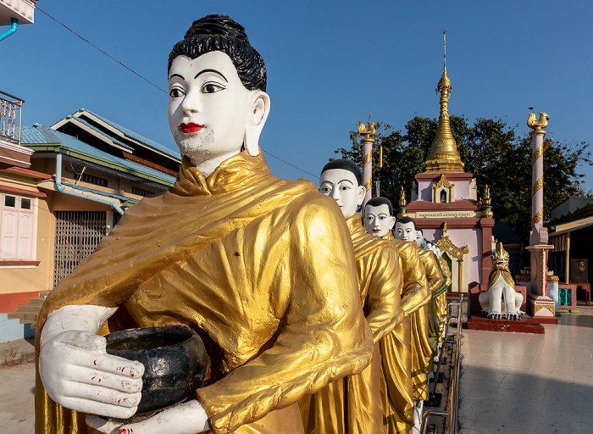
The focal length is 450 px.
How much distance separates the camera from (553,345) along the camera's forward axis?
30.0 feet

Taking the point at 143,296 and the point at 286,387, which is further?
the point at 143,296

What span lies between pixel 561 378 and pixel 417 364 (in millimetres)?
3530

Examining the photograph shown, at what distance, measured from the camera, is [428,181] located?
16.3 m

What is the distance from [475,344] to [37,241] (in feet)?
29.8

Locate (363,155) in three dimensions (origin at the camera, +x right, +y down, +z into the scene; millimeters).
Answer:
(2127, -1940, 14328)

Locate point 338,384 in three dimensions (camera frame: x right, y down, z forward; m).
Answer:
(0.21, 0.85, 2.30)

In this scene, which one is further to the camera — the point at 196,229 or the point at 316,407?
the point at 316,407

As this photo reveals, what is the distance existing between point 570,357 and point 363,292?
23.5ft

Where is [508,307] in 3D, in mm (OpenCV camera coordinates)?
(5076, 2158, 10852)

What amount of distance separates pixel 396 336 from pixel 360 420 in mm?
1337

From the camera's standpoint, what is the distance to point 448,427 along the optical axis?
3121 mm

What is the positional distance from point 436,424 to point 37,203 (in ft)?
27.1

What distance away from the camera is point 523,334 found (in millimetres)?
10242

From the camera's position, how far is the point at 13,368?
6.95m

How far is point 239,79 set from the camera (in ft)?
4.89

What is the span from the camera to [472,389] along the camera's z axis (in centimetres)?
621

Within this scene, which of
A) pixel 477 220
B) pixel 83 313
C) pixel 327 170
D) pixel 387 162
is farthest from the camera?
pixel 387 162

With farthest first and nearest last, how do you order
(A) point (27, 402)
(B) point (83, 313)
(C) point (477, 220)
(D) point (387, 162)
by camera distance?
(D) point (387, 162) > (C) point (477, 220) > (A) point (27, 402) > (B) point (83, 313)

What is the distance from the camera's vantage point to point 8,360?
7184mm

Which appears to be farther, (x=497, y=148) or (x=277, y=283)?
(x=497, y=148)

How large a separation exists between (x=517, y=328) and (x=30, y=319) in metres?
10.2

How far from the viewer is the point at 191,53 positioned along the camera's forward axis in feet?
4.78
